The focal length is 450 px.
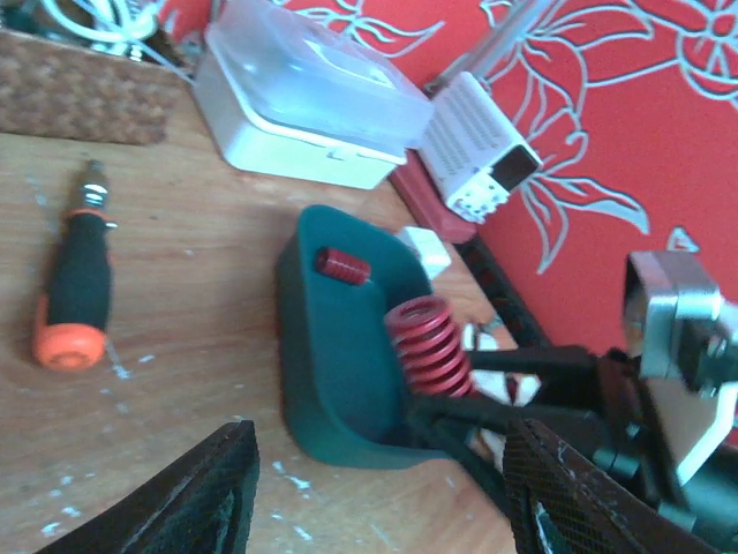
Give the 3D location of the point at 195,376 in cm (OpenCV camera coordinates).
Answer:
(-13.0, 6.8, 32.2)

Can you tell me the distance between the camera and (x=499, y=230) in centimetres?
79.6

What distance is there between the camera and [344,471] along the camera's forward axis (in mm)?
354

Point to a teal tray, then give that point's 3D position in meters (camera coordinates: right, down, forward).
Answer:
(334, 381), at (-0.037, 0.088, 0.401)

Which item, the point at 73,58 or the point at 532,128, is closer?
the point at 73,58

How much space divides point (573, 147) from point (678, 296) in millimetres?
632

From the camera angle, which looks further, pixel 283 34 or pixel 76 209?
pixel 283 34

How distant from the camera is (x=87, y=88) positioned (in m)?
0.333

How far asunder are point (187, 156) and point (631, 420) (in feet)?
1.462

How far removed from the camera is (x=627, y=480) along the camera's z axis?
169 mm

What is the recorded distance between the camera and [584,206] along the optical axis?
70.3 cm

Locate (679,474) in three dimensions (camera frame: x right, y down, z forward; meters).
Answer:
(0.116, 0.073, 0.170)

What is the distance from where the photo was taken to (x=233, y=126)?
46.7 centimetres

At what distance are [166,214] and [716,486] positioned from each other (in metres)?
0.412

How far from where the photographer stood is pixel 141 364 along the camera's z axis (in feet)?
0.989

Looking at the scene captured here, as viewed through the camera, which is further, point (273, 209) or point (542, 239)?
point (542, 239)

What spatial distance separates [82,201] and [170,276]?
8.1cm

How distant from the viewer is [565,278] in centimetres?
72.6
